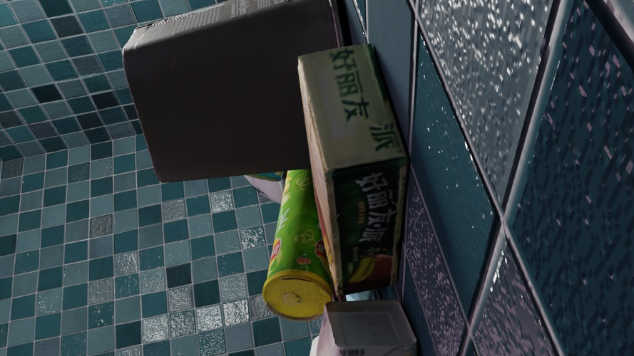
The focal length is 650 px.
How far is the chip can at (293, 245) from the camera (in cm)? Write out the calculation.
Edge pixels: (298, 169), (297, 320)
Real span parallel to the image plane ≈ 17.0 cm
Span in pixels = √((298 - 297)² + (320 - 169)²) = 151 px
Distance = focal length · real span / span in pixels = 650 · 17.0 / 151 = 73.2 cm
